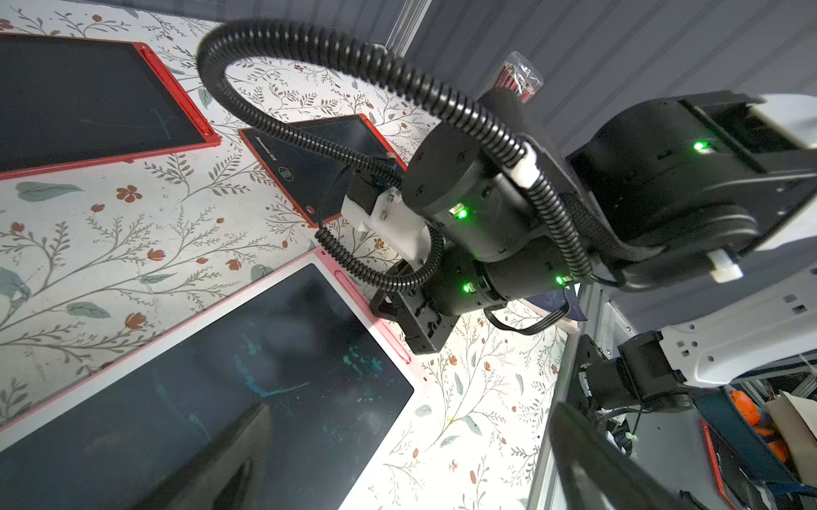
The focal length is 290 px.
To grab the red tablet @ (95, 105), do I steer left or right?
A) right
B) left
B)

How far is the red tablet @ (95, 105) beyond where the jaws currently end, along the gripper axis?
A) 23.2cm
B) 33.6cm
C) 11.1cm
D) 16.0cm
A)

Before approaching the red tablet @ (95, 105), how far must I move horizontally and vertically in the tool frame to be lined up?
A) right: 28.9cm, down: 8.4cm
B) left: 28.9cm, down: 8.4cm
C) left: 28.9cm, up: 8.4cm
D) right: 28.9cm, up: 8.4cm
C)

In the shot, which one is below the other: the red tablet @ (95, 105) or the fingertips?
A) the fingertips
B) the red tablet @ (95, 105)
A)

